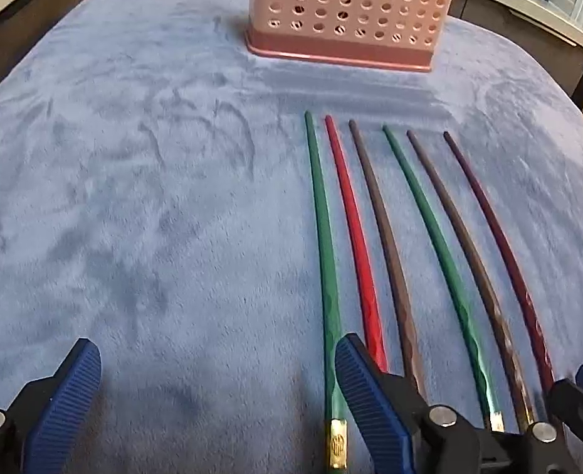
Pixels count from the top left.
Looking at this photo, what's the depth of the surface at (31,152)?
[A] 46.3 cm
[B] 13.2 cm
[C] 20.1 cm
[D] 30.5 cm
[C] 20.1 cm
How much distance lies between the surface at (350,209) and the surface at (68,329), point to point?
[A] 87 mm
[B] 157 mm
[B] 157 mm
